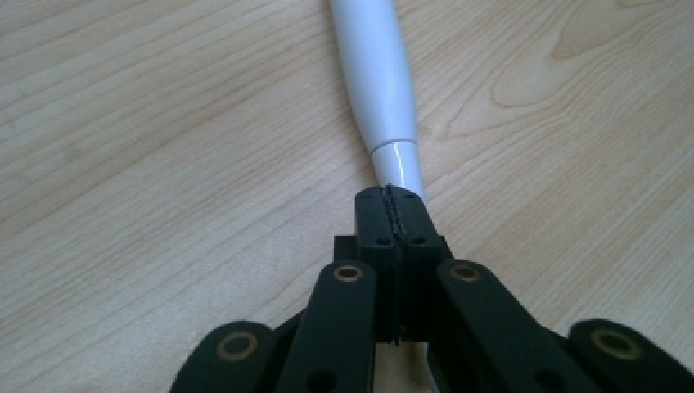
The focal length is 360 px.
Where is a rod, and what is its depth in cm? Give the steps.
Location: (377, 90)
Edge pixels: (350, 103), (413, 91)
Apparent span = √((413 - 350)² + (103 - 91)²) = 64 px
Actual span ≈ 2.3 cm
Depth = focal length × actual span / apparent span = 360 × 2.3 / 64 = 12.9 cm
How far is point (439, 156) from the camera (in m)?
0.14
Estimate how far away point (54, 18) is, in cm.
13.9
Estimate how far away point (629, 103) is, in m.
0.15
